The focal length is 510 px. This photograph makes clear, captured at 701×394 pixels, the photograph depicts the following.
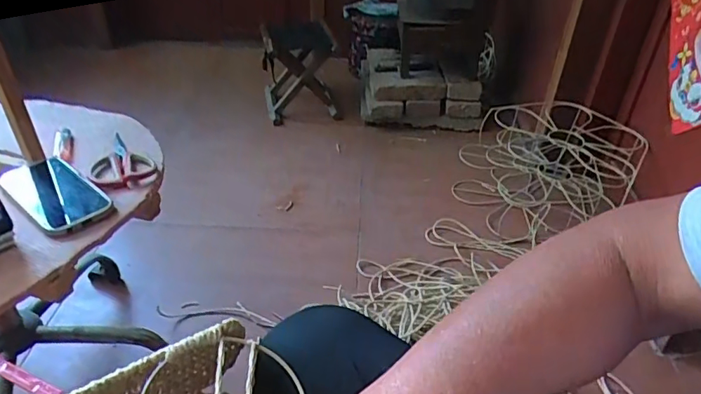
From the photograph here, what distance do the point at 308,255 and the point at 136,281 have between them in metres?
0.374

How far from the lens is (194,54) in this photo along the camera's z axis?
145.7 cm

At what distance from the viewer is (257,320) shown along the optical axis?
3.222ft

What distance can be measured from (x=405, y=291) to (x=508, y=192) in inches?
17.38

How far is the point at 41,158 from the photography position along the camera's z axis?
2.280ft

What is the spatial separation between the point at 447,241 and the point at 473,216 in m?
0.110

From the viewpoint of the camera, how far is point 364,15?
1.112 m

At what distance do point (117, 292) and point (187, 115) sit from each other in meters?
0.766

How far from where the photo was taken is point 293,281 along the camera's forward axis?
1158 mm

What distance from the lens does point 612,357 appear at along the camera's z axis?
318 mm

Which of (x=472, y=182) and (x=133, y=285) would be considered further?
(x=472, y=182)

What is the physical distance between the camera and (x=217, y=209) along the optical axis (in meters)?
1.213

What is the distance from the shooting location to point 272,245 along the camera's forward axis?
1.204 metres

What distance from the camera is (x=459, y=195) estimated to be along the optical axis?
135.0 centimetres

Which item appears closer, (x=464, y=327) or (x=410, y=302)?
(x=464, y=327)

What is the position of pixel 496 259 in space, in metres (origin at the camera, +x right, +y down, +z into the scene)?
(0.322, 0.137, 1.127)

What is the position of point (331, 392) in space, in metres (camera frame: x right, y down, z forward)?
(-0.014, 0.144, 0.376)

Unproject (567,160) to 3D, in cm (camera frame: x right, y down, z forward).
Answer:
(52.1, -8.7, 122.8)

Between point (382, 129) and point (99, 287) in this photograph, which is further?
point (382, 129)

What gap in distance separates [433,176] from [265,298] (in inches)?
22.26

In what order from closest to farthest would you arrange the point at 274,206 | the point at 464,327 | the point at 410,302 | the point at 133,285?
the point at 464,327
the point at 410,302
the point at 133,285
the point at 274,206

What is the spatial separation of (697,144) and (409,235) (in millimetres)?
598

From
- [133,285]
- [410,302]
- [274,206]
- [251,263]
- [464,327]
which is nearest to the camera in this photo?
[464,327]
